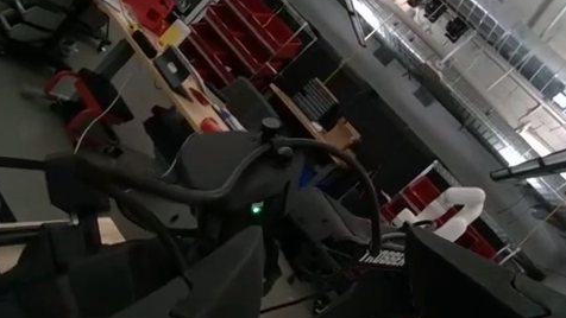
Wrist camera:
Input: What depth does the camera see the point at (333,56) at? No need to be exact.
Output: The depth is 445 centimeters.
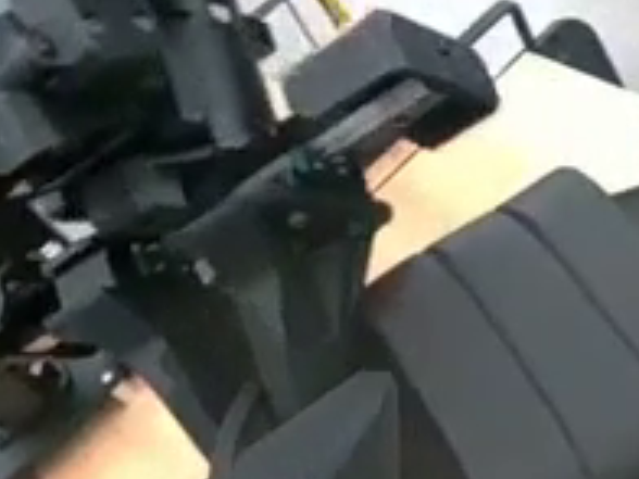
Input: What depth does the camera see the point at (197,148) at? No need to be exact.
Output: The depth is 30 centimeters.
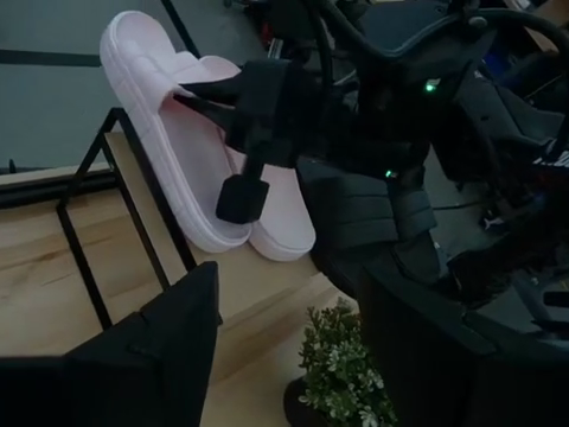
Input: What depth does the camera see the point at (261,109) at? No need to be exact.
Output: The depth is 28 centimeters.
